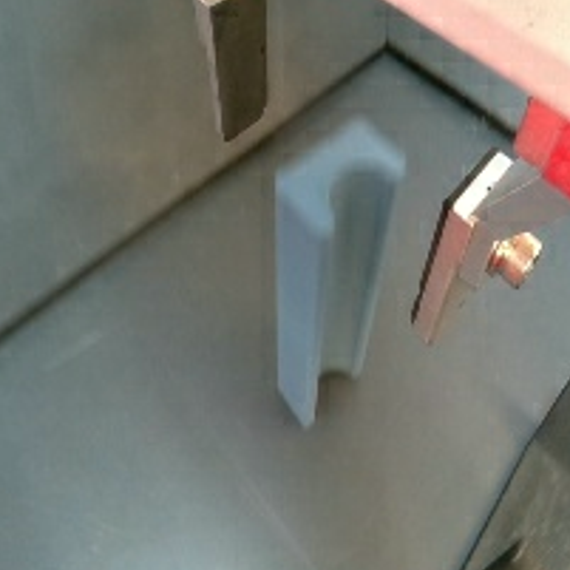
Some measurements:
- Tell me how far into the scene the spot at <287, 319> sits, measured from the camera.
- 17.3 cm
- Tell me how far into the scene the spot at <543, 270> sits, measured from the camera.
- 25.3 cm
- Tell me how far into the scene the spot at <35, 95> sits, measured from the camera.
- 22.8 cm
